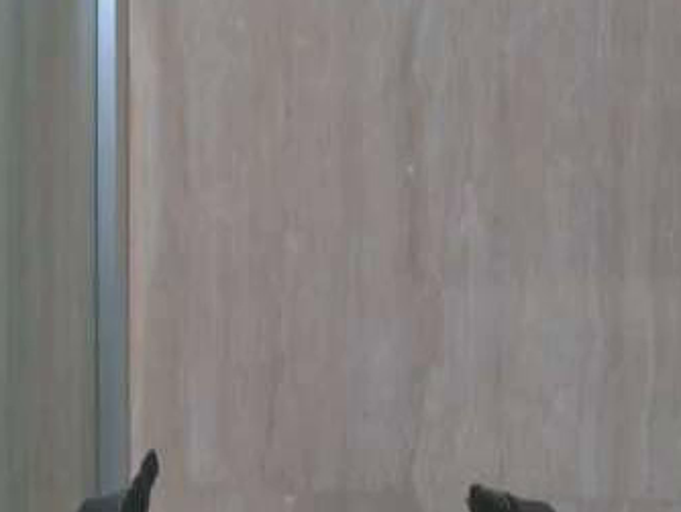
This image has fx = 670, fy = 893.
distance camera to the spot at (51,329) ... 69.0 cm
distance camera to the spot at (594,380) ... 83.3 cm
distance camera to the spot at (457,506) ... 81.3 cm
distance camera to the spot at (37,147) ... 65.1 cm
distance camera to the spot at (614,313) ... 83.7 cm
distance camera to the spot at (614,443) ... 83.2 cm
